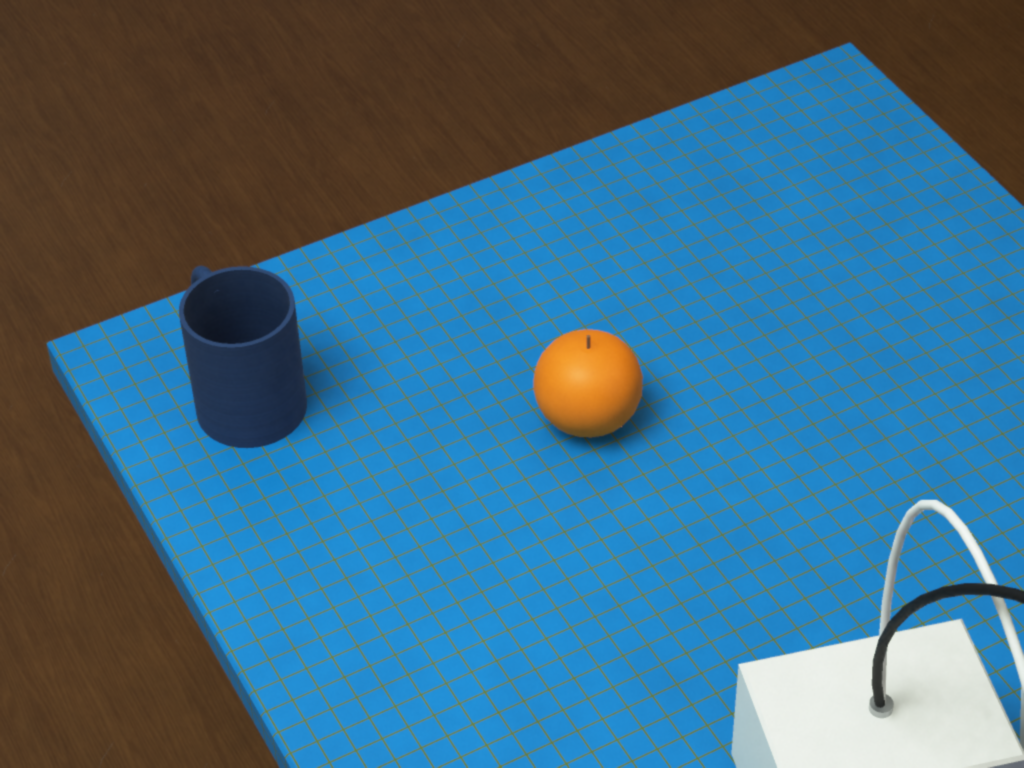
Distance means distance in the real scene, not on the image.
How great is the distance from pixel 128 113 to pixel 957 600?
162.0cm

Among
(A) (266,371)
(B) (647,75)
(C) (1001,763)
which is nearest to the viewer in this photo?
(C) (1001,763)

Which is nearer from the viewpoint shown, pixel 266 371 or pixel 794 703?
pixel 794 703

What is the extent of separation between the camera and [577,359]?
1445 millimetres

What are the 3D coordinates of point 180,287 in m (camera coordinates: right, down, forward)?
(-0.363, -0.106, 2.558)

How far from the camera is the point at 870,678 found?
124.2 centimetres

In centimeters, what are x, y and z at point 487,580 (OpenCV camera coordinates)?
(-1.5, 11.8, 140.5)

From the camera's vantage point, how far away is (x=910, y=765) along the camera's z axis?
47.36 inches

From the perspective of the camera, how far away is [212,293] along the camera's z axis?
147.2 centimetres

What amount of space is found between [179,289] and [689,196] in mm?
1037

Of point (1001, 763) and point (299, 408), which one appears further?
point (299, 408)

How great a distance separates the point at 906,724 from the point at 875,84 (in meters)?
0.644

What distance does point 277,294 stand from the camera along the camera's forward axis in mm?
1469

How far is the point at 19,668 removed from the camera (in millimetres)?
2202

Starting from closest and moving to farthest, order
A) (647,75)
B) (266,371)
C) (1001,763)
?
(1001,763), (266,371), (647,75)

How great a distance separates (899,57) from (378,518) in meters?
1.549

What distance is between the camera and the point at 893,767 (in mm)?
1202

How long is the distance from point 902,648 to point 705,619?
15.8 centimetres

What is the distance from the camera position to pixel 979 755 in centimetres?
120.6

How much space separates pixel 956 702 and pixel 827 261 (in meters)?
0.441

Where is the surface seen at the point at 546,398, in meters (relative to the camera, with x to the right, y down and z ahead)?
(0.021, 0.009, 1.454)

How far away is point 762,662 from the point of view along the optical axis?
4.103 feet

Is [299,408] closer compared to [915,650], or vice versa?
[915,650]
